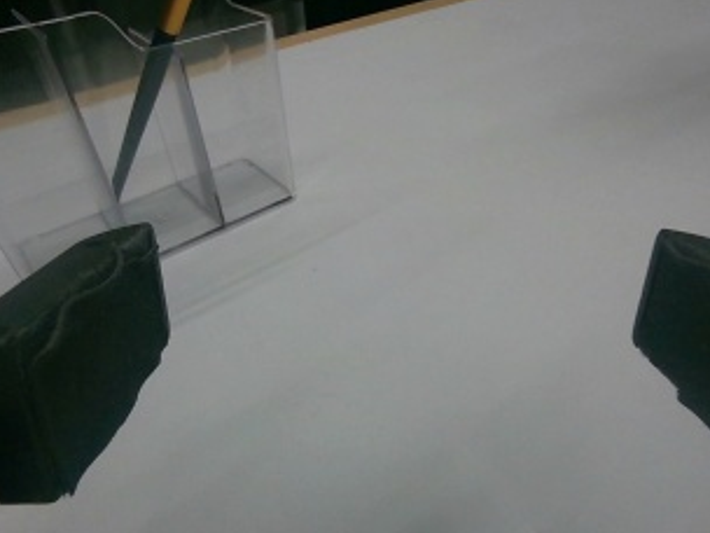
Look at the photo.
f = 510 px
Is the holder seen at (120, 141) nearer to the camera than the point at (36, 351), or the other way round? the point at (36, 351)
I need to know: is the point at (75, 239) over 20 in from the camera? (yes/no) no
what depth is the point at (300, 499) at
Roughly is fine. 14 cm
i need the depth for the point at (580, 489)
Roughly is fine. 14 cm
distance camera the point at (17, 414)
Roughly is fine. 6 cm
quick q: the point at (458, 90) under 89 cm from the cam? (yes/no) yes
